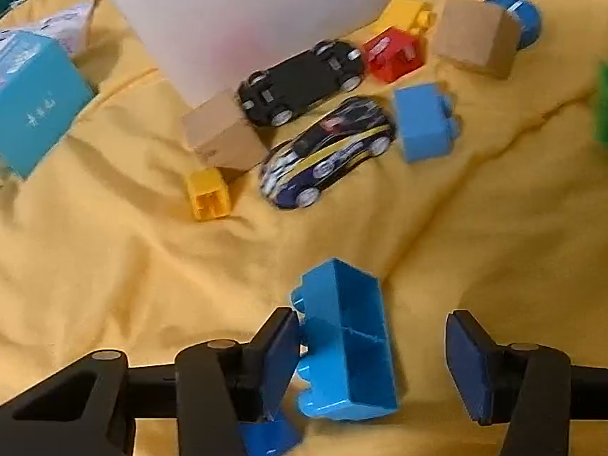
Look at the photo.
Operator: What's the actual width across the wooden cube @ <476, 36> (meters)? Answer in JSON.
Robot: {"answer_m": 0.038}
